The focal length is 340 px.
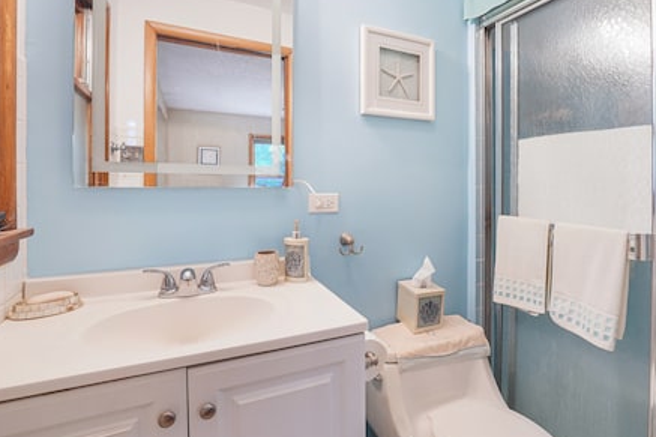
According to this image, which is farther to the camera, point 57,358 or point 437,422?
point 437,422

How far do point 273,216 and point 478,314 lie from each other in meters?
1.04

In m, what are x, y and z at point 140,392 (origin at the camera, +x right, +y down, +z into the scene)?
(-0.33, 0.31, 0.72)

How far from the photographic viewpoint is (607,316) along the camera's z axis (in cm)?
96

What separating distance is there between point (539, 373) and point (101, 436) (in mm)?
1459

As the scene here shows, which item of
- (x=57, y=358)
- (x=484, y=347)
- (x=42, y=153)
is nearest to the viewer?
(x=57, y=358)

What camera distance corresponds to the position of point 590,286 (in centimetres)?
102

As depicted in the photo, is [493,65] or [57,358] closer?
[57,358]

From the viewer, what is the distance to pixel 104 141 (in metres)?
1.08

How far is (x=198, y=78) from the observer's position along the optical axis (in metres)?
1.14

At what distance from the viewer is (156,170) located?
113 centimetres

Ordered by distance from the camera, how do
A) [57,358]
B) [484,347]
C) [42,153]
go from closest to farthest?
[57,358], [42,153], [484,347]

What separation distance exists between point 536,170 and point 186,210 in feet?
4.18

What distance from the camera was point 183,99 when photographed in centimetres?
113

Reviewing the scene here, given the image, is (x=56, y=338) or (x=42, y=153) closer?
(x=56, y=338)

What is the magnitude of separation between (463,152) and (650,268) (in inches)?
32.1

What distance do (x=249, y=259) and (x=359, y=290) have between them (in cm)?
45

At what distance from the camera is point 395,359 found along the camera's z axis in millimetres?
1214

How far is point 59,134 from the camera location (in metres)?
1.05

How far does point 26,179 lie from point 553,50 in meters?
1.76

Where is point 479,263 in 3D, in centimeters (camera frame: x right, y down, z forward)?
(71, 20, 154)

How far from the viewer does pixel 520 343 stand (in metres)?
1.47

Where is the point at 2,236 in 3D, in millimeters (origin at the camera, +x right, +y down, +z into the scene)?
(-684, 27, 837)
